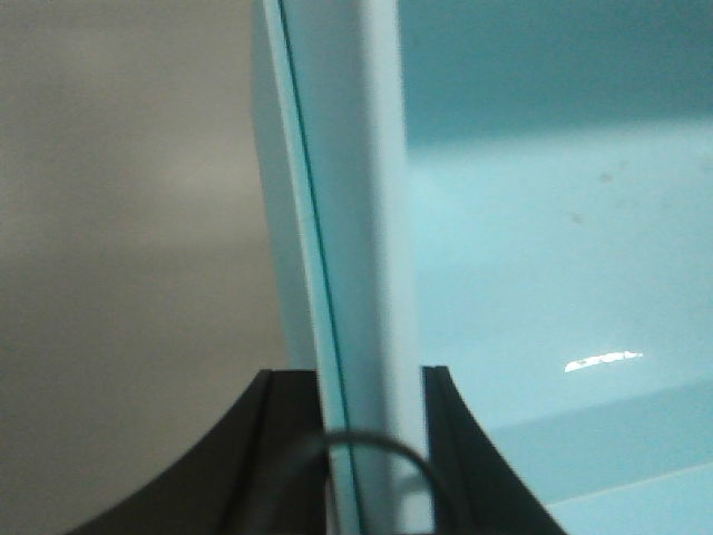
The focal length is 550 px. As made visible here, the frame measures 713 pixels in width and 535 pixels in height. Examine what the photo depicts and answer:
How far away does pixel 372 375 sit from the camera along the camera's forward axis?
78 mm

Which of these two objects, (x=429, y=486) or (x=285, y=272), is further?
(x=285, y=272)

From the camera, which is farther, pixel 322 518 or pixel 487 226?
pixel 487 226

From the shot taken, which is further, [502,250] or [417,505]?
[502,250]

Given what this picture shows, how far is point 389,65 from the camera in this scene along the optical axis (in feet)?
0.224

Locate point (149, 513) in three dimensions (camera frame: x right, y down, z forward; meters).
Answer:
(-0.023, 0.032, 0.065)

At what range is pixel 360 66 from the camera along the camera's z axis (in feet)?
0.236

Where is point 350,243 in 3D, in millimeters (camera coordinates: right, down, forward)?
(1, 0, 87)

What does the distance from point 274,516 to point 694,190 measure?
0.740 ft

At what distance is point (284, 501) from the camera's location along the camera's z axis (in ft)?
0.238

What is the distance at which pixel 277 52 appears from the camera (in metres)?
0.113

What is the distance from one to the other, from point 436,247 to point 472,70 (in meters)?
0.064

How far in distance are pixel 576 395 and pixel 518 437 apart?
27 mm

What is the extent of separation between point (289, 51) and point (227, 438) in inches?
2.92

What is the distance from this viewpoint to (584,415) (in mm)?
207

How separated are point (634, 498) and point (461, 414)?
15.7cm

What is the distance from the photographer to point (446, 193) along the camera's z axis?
0.197m

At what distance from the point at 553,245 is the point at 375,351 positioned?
0.146 meters

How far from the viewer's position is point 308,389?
0.311 feet

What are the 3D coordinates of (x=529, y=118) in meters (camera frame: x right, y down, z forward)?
(0.068, -0.045, 0.200)

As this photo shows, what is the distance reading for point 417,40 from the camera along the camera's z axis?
0.192m
